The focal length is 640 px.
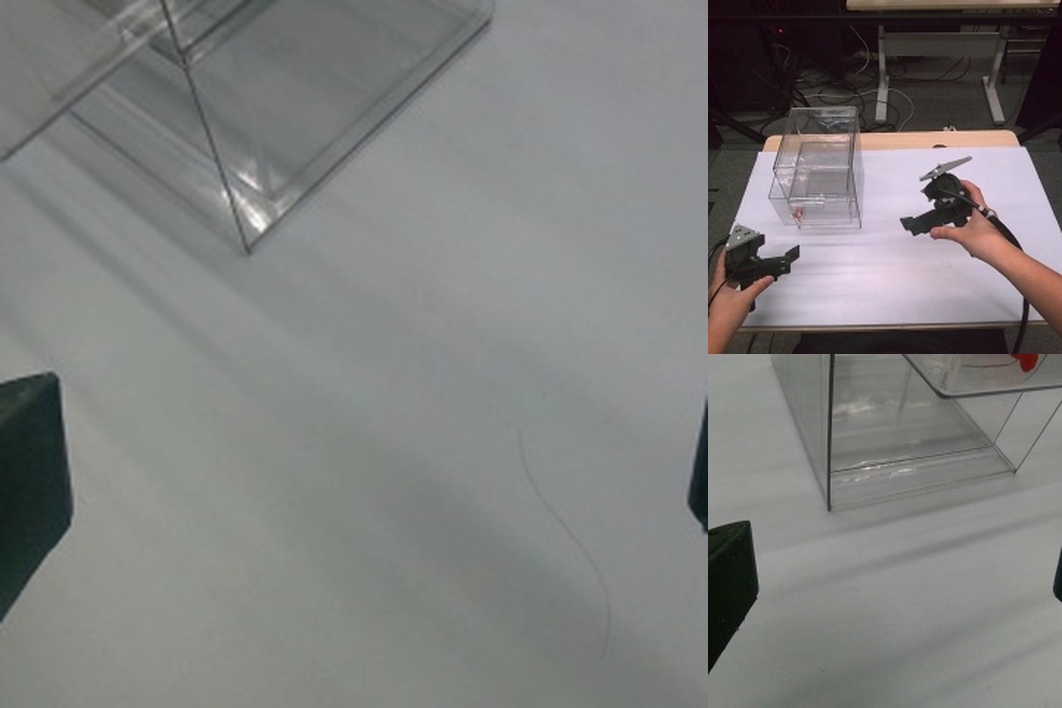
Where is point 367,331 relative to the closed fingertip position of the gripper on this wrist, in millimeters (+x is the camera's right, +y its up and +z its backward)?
(3, 16, -165)

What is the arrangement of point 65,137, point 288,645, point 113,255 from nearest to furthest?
point 288,645, point 113,255, point 65,137

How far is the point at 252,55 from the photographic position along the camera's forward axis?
339 millimetres

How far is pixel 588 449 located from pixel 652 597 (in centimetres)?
5.6

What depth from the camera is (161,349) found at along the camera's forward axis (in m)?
0.278

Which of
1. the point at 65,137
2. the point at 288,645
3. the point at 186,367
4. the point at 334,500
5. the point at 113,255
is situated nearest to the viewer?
the point at 288,645

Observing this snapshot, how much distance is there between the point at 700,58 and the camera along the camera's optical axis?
1.079ft

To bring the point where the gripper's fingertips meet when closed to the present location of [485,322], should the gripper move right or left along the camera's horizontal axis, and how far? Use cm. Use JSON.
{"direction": "right", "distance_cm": 5.3}

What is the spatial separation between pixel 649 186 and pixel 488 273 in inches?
3.45

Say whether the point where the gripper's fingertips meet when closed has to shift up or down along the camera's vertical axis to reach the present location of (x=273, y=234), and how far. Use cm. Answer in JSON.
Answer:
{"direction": "up", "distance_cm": 6.2}

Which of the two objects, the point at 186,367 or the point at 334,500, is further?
the point at 186,367

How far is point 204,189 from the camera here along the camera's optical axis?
31.2cm

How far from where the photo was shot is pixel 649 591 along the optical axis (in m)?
0.233

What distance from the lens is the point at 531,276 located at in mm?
285

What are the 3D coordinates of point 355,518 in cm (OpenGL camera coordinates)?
(0.0, -6.3, -24.7)

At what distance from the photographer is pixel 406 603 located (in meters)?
0.234

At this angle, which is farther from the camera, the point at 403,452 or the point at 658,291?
the point at 658,291

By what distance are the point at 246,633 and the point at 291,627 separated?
1.6 centimetres

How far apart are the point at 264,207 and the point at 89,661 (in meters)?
0.205

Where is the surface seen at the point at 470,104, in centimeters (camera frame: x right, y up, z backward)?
(5.8, 12.5, -32.4)

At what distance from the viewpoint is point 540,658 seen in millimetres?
225

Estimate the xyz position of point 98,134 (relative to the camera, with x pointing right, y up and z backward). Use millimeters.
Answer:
(-135, 116, -330)

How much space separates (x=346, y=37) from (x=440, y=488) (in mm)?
236

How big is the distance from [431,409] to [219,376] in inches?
3.56

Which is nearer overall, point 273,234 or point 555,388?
point 555,388

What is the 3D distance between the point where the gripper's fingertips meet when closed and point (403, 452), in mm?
148

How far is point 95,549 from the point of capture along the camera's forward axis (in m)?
0.244
